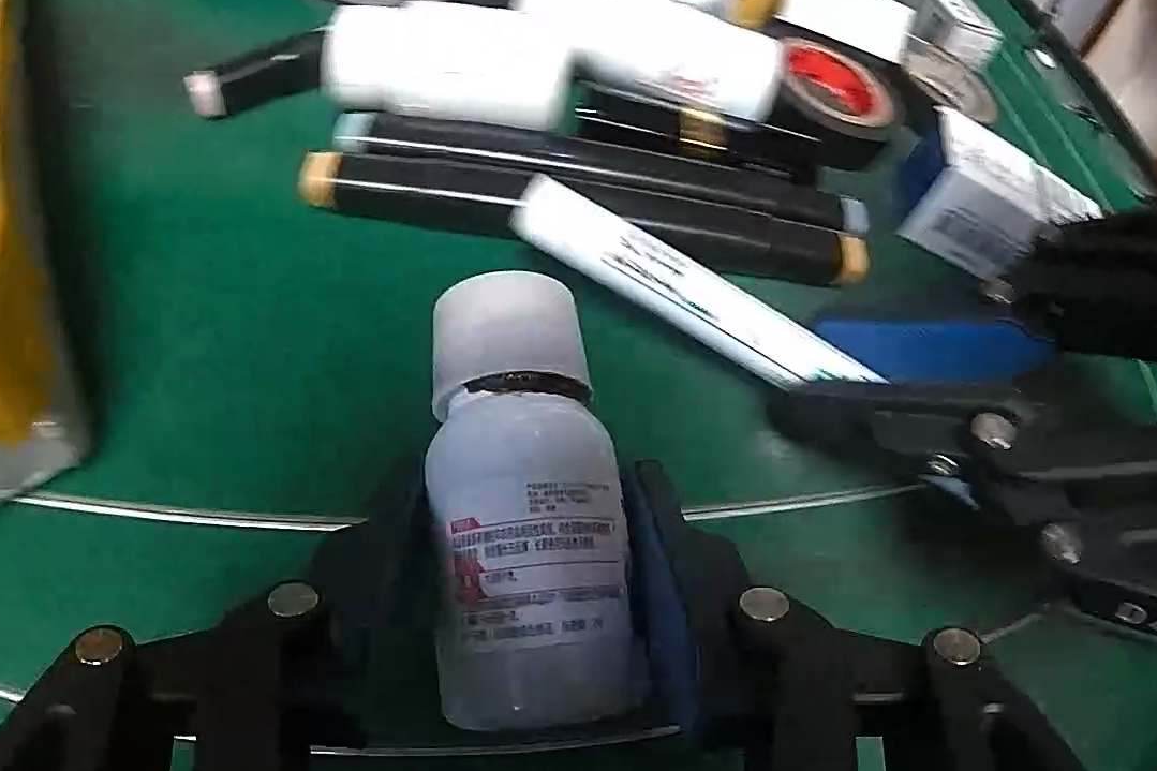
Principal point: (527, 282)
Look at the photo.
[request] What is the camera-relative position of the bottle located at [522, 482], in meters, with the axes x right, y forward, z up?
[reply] (0.000, 0.100, -0.027)
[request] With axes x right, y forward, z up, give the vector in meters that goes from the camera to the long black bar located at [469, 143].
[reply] (-0.013, 0.158, 0.040)
